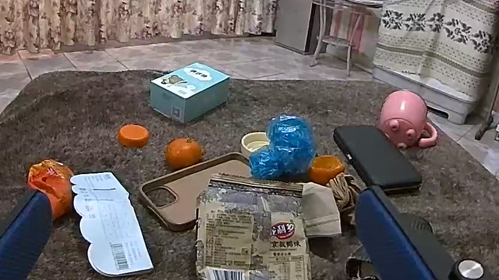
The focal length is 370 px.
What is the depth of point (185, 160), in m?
0.43
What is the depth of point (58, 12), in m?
2.34
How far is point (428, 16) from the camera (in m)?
1.93
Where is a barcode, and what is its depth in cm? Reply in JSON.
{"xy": [117, 258], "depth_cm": 28.6}
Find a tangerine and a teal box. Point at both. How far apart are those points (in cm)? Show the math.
Tangerine: pixel (184, 152), depth ≈ 43.1 cm
Teal box: pixel (190, 91), depth ≈ 53.6 cm
Difference across the image ≈ 7.1 cm
Depth difference = 53.6 − 43.1 = 10.5 cm
Straight-line distance = √(difference across the image² + depth difference²) = √(7.1² + 10.5²) = 12.7 cm
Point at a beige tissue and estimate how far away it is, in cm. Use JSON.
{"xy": [322, 208], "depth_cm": 32.9}
